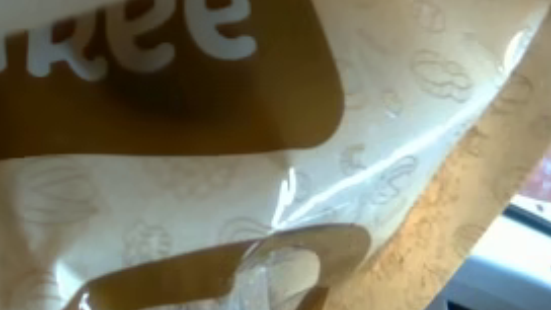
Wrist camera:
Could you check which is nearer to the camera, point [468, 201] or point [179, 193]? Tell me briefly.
Checking point [468, 201] against point [179, 193], the one with less depth is point [179, 193].
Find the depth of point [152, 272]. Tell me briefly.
Looking through the camera, point [152, 272] is about 6.6 centimeters away.
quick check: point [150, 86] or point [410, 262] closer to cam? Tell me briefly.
Between point [150, 86] and point [410, 262], the one closer to the camera is point [150, 86].
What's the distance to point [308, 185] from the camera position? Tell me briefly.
The camera is separated from point [308, 185] by 7.5 centimeters.
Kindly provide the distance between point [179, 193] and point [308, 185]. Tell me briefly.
Between point [179, 193] and point [308, 185], the distance is 1.5 centimeters.
